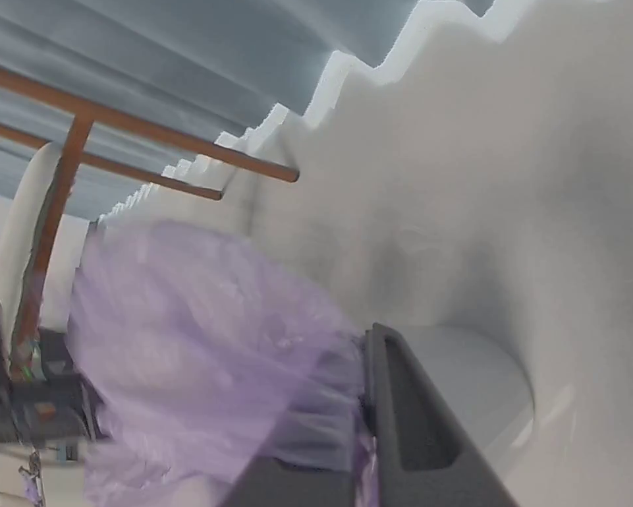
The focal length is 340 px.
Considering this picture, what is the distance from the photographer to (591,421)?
25.0 cm

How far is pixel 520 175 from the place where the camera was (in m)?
0.318

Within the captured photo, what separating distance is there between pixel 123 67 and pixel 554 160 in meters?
0.720

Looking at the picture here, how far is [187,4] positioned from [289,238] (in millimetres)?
426

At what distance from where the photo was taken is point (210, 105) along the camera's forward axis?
66.6 centimetres

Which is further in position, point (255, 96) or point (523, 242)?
point (255, 96)

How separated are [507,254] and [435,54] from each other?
0.301 metres

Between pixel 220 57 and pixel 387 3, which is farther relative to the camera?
pixel 220 57

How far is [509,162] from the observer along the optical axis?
1.077 ft

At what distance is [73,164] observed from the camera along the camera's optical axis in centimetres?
45.7

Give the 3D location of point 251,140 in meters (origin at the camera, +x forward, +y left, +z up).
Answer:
(0.814, 0.167, 0.271)

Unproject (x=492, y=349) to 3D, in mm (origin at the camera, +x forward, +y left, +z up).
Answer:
(324, -173, -105)

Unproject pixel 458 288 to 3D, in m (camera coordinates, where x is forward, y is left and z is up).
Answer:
(0.372, -0.158, -0.044)

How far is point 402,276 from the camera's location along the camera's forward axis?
0.436 metres

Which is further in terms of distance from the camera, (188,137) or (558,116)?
(188,137)

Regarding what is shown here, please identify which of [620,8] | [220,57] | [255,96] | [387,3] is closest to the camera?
[620,8]

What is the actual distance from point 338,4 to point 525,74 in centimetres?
26.8

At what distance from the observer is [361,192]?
506 mm

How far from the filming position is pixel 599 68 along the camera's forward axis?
0.793 feet

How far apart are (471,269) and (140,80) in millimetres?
668

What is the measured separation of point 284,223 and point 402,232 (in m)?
0.274

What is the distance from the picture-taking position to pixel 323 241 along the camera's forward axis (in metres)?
0.560

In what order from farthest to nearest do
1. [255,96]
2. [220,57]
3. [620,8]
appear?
[255,96] > [220,57] > [620,8]
